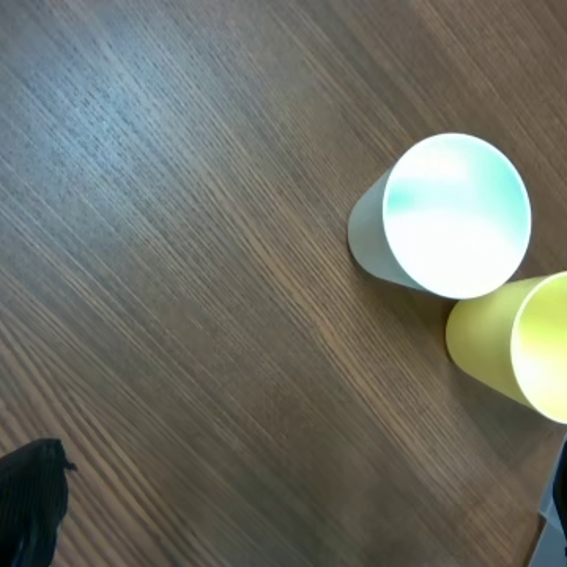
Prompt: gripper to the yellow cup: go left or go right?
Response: right

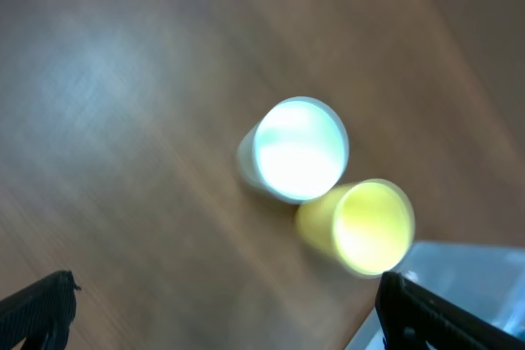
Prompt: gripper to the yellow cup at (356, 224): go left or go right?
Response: right

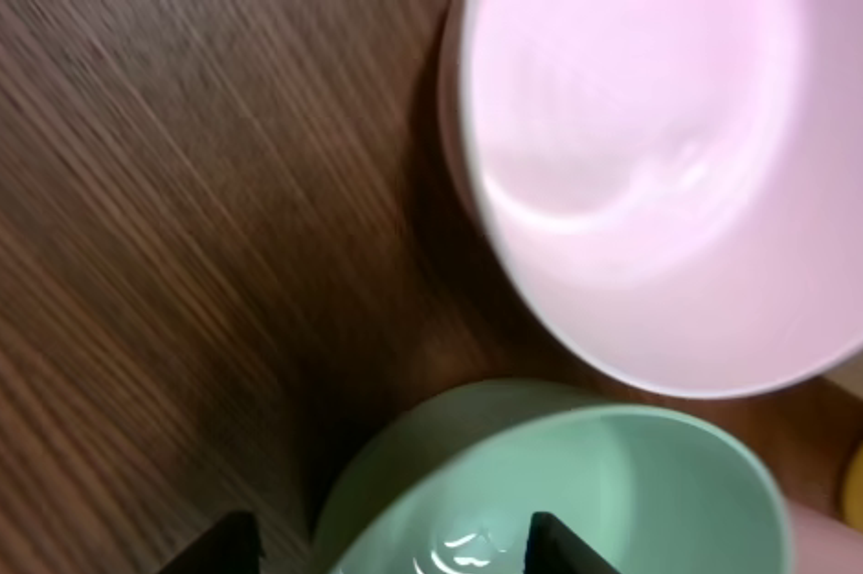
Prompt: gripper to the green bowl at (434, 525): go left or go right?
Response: right

